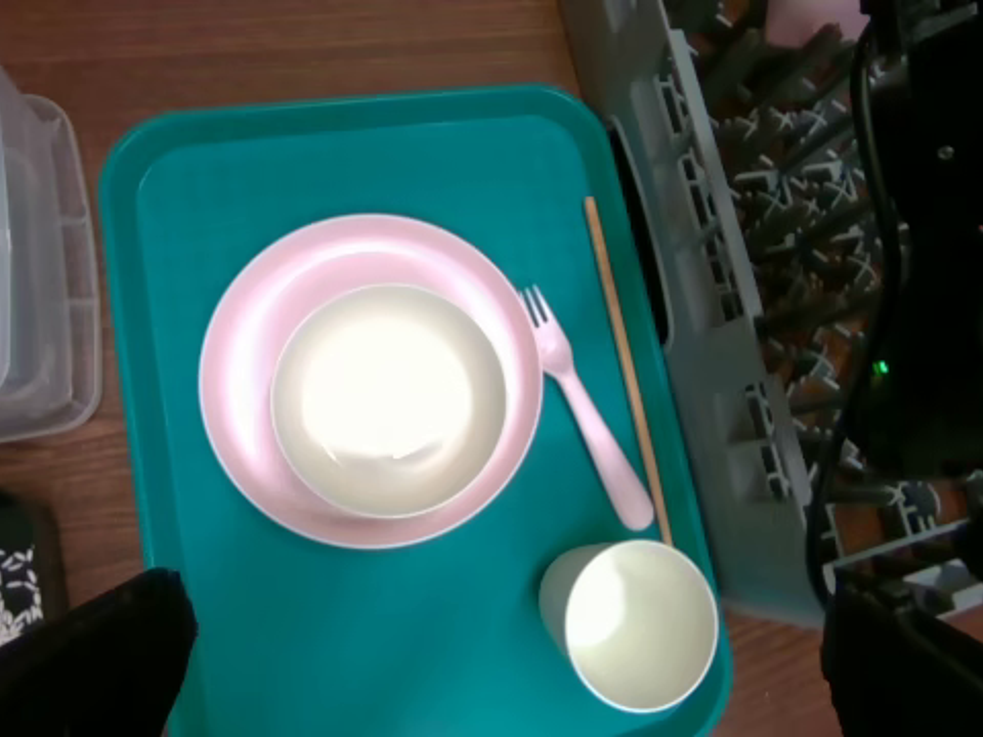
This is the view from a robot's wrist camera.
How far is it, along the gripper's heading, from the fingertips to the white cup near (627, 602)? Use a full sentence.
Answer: Projected onto the approach axis, the distance from the fingertips to the white cup near (627, 602) comes to 20.5 cm.
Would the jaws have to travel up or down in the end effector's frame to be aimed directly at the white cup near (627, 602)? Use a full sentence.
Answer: For pointing at the white cup near (627, 602), the required vertical shift in gripper coordinates is down.
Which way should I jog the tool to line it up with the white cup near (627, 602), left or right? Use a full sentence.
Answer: With the gripper as reference, the white cup near (627, 602) sits to the right.
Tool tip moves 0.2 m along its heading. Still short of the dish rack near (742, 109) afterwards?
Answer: yes
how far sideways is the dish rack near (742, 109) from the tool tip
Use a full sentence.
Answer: For the fingers to line up with the dish rack near (742, 109), the hand should shift 15.8 cm to the right.
